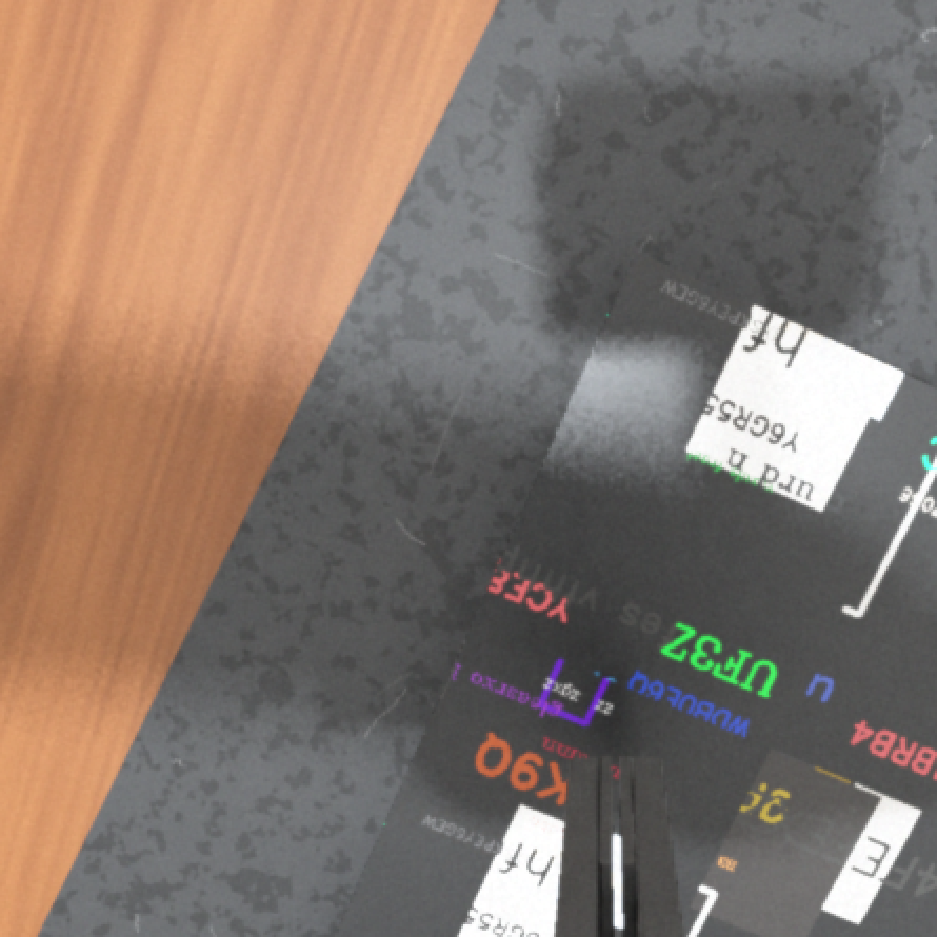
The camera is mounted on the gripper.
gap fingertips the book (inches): 2
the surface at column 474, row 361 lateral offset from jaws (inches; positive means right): -1
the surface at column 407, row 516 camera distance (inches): 6
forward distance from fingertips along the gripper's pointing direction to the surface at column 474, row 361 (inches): 1
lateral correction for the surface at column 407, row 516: left
